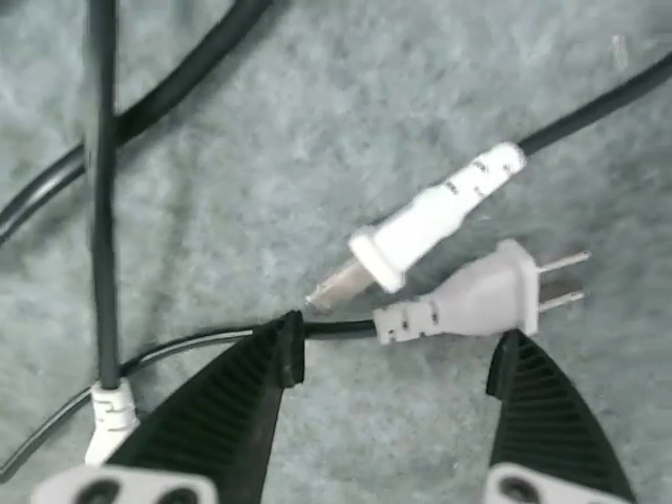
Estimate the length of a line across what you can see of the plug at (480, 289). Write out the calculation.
Real size ≈ 1.9 cm
Edges: (478, 259), (483, 335)
Size in the image = √((483 - 478)² + (335 - 259)²) = 76 px
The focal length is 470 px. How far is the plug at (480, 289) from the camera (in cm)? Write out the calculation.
Depth = focal length · real size / size in the image = 470 · 1.9 / 76 = 11.8 cm
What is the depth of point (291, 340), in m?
0.11
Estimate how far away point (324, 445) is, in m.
0.14
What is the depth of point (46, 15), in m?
0.09
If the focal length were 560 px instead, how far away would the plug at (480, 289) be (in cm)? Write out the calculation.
Depth = focal length · real size / size in the image = 560 · 1.9 / 76 = 14.0 cm
